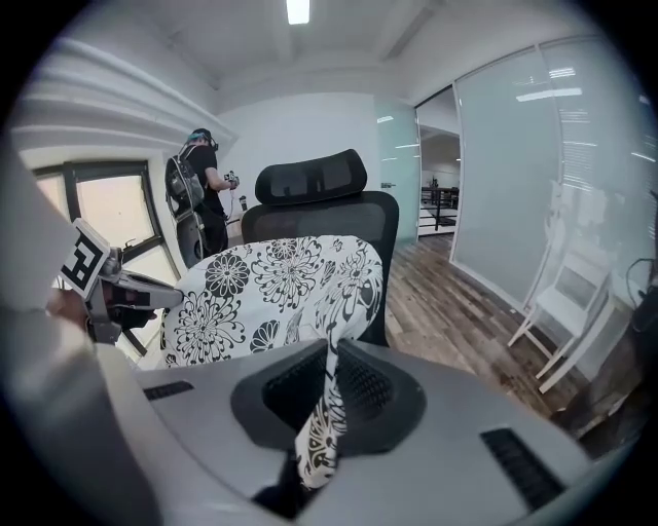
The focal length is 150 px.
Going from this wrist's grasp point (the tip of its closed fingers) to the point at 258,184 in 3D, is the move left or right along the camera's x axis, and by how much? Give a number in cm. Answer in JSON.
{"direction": "left", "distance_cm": 23.4}

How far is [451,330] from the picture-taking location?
937 mm

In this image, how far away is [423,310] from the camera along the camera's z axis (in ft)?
3.850

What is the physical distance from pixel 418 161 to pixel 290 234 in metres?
2.645

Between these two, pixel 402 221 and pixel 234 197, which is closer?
pixel 234 197

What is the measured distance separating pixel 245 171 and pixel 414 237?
9.449ft

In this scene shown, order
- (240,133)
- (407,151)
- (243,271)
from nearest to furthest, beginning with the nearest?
(243,271)
(240,133)
(407,151)

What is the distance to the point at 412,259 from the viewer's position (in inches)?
77.59

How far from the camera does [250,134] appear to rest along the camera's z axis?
5.421ft

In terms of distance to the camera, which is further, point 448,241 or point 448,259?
point 448,241

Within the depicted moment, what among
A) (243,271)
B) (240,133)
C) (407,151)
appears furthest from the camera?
(407,151)

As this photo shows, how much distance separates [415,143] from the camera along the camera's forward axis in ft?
6.217

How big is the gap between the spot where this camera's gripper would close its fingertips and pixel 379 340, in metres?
0.432

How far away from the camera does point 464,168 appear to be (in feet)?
4.262

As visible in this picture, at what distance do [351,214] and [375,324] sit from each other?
0.332 meters

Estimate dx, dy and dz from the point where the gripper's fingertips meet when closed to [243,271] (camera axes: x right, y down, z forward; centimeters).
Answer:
(-14.3, -3.7, 13.8)

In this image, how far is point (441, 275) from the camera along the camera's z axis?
5.089ft

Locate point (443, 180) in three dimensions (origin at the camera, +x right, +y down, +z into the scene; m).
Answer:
(2.081, -1.521, 2.294)

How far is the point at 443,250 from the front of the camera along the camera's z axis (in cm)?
210.2

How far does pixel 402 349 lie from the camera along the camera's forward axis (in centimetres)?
90.6

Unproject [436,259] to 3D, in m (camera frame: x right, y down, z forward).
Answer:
(1.451, -0.041, 1.893)

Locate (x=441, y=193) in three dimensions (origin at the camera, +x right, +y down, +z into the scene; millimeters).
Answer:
(2146, -1337, 2488)

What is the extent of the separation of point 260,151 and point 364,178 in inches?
85.48

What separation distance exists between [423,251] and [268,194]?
2331mm

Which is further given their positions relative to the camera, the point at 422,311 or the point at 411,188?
the point at 411,188

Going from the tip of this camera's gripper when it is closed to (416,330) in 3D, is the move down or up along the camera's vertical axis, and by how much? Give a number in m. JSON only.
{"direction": "down", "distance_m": 0.456}

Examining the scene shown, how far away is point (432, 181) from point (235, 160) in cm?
321.2
